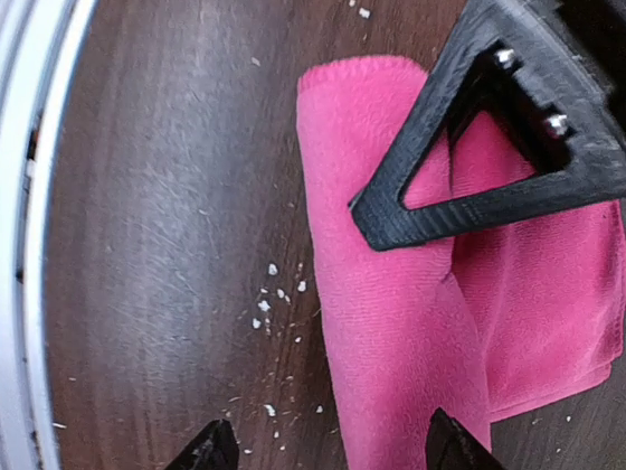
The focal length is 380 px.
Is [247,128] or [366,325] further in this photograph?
[247,128]

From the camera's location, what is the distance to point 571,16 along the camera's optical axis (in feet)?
0.218

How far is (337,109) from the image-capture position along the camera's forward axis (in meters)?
0.110

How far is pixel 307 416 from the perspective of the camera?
151 millimetres

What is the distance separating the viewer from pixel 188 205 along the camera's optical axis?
144mm

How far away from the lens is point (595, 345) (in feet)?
0.461

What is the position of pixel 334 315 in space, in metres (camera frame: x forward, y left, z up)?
(0.116, -0.007, -0.025)

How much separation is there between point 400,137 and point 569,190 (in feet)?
0.156

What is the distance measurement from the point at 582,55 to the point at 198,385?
0.576ft

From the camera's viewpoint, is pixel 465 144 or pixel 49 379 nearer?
pixel 465 144

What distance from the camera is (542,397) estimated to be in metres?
0.144

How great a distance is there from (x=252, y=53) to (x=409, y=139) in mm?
82

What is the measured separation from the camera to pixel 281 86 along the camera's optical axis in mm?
144

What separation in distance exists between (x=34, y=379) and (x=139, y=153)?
0.125 m

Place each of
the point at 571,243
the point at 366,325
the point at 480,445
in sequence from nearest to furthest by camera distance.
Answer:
the point at 480,445
the point at 366,325
the point at 571,243

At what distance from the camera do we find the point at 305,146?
0.389 ft

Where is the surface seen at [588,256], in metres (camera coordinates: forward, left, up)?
(0.138, -0.123, -0.010)

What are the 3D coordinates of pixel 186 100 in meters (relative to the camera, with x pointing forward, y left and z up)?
(0.142, 0.052, 0.055)

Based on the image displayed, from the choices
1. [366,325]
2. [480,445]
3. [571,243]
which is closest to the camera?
[480,445]

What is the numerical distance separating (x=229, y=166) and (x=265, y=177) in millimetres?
15

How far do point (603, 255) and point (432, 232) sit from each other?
0.355 ft

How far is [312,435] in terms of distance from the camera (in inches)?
5.99

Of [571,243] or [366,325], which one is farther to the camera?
[571,243]
